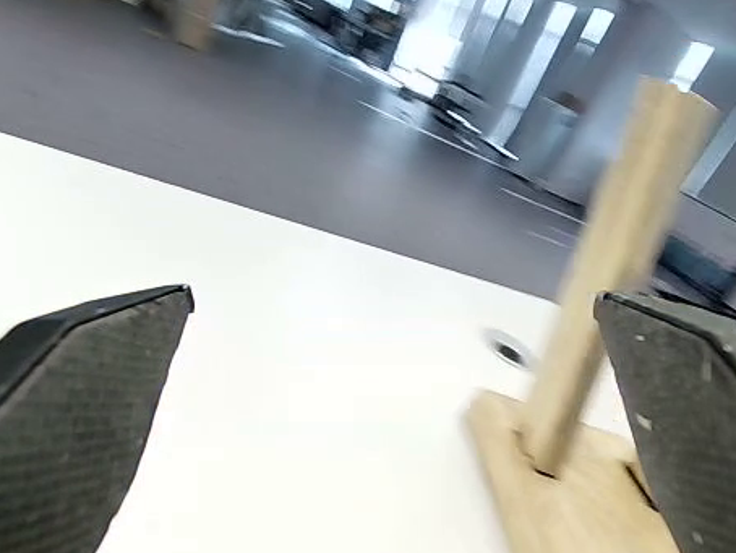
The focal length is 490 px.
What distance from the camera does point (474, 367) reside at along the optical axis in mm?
411

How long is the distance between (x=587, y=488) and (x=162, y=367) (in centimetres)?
28.3

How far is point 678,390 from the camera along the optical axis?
0.067m

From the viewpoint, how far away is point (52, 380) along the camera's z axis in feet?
0.209

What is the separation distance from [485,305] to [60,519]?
49.4cm

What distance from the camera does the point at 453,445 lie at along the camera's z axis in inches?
12.27

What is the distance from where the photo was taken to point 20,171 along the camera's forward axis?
0.367m

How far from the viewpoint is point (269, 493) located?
23.4 cm

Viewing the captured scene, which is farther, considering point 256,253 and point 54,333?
point 256,253

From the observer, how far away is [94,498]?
2.84 inches

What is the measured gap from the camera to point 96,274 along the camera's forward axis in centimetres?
31.1

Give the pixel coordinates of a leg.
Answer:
(616,270)

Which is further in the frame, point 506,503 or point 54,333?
point 506,503

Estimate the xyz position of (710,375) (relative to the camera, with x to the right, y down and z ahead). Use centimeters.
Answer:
(4.5, 1.3, 6.0)

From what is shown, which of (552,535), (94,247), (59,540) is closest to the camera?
(59,540)

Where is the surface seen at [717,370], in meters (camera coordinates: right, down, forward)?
(0.044, 0.012, 0.059)

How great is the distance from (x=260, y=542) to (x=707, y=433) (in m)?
0.199
